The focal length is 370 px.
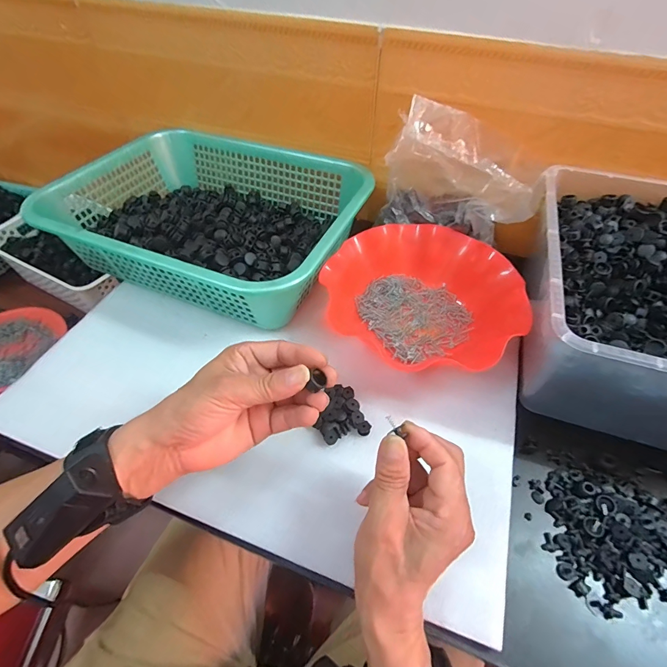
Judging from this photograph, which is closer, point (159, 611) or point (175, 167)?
point (159, 611)

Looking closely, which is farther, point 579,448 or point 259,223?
point 259,223

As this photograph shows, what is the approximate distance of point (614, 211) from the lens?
17.31 inches

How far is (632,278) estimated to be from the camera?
1.298 ft

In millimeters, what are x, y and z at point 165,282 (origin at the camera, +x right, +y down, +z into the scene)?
(-202, -61, 445)

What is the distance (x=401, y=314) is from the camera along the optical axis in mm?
467

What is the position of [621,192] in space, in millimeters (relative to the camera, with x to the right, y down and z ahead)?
(351, -172, 451)

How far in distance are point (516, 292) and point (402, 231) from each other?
162 millimetres

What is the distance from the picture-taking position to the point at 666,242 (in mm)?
401

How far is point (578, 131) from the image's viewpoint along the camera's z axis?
43.4cm

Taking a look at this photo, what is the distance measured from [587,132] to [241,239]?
430 mm

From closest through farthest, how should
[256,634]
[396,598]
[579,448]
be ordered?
[396,598] → [579,448] → [256,634]

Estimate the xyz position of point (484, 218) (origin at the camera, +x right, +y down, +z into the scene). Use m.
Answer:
(0.185, -0.140, 0.452)

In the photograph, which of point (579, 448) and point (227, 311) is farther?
point (227, 311)

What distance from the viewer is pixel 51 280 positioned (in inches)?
28.14

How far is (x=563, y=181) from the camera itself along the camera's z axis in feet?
1.506

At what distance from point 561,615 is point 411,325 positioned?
298mm

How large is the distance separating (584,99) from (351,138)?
287mm

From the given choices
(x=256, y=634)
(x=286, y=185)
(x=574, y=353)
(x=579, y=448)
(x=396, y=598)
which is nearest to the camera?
(x=396, y=598)

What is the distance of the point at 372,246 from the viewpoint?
1.614 feet

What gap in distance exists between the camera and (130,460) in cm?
26.4

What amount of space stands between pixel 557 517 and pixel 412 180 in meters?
0.423

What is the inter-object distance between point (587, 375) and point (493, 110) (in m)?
0.336
